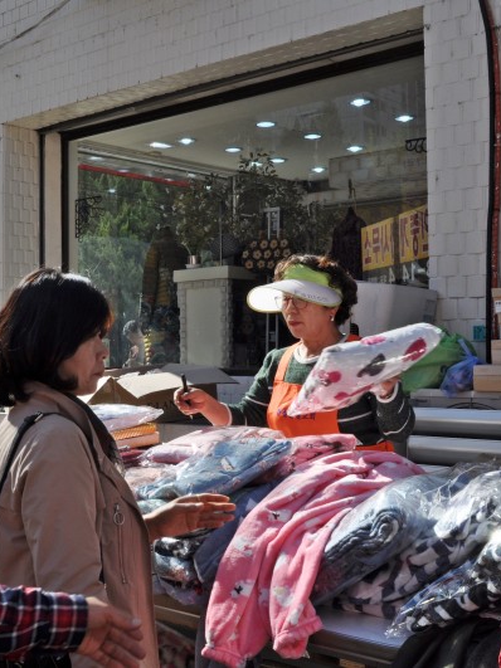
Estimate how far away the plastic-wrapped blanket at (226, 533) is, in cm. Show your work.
Opposite edges: (274, 481), (204, 589)
Physical span ≈ 39.3 cm
Span in pixels = √((274 − 204)² + (589 − 481)²) = 129 px
Focal length ≈ 870 px
Distance from the camera = focal length × physical span ÷ span in pixels = 870 × 39.3 ÷ 129 = 265.0 cm
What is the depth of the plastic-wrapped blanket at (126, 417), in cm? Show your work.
Opposite edges: (92, 410), (163, 410)
Physical span ≈ 31.3 cm
Span in pixels = 163 − 92 = 71 px
Distance from the camera = focal length × physical span ÷ span in pixels = 870 × 31.3 ÷ 71 = 383.5 cm
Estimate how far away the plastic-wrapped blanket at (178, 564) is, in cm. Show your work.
Opposite edges: (191, 533), (191, 605)
Physical span ≈ 22.4 cm
Span in pixels = 605 − 533 = 72 px
Distance from the camera = focal length × physical span ÷ span in pixels = 870 × 22.4 ÷ 72 = 270.7 cm
